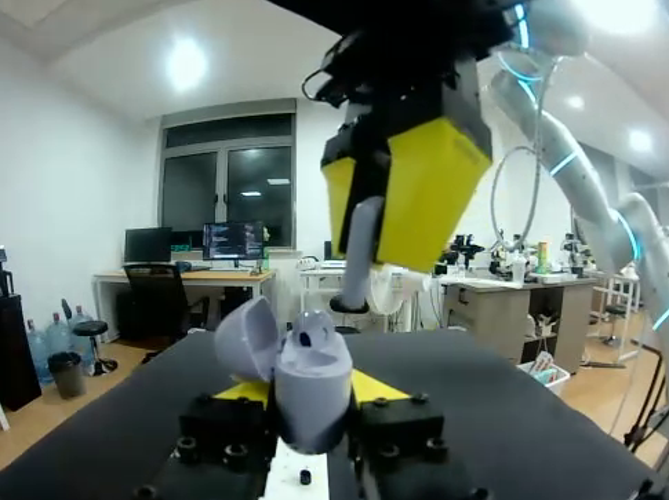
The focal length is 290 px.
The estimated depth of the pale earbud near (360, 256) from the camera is 0.08 m.
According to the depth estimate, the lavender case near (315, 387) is 0.08 m from the camera.
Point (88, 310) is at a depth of 1.88 m.
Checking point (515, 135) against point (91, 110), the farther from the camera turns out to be point (515, 135).
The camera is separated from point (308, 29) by 1.66 m.
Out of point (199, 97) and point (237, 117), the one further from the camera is point (237, 117).
